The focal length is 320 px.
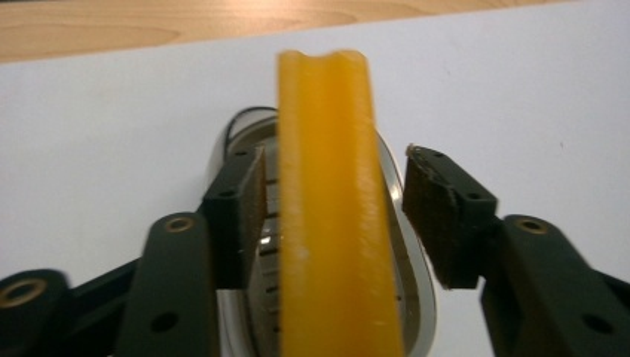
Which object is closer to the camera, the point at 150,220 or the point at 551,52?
the point at 150,220

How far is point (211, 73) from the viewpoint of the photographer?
20.5cm

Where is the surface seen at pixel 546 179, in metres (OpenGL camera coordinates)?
(0.163, 0.000, -0.226)

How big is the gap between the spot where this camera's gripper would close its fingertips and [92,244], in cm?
13.3

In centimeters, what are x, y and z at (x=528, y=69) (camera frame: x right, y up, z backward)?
(17.2, 8.9, -25.8)

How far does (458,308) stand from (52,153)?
24.0 cm

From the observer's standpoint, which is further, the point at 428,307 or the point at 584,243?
the point at 584,243

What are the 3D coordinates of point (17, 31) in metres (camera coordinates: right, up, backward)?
(-0.187, 0.092, -0.201)

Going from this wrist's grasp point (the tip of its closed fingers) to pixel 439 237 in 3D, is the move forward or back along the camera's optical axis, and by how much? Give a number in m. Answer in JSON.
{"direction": "back", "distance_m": 0.021}

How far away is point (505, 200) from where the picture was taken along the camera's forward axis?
0.214m

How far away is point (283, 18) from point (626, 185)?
0.287 meters

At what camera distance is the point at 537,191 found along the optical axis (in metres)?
0.222

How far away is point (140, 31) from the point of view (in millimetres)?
221

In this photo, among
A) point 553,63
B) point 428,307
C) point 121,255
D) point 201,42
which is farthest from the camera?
point 553,63

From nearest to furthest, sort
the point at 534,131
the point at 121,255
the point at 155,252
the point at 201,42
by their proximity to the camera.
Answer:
the point at 155,252
the point at 121,255
the point at 201,42
the point at 534,131

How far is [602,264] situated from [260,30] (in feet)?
0.944

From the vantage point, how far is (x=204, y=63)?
0.675 ft

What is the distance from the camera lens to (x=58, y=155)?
17.0 cm

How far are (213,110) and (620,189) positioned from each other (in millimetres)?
294

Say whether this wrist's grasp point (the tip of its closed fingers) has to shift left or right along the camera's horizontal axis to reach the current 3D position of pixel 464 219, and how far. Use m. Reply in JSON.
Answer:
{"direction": "right", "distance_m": 0.031}

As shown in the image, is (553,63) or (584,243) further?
(553,63)

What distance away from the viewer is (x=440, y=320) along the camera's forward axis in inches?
7.15

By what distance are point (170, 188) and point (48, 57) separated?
0.122 meters

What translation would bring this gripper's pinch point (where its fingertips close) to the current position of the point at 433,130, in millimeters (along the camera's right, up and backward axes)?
(76, 29, -114)

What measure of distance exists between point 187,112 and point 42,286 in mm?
148

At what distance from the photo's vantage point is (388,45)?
239 millimetres

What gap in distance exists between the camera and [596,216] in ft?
0.736
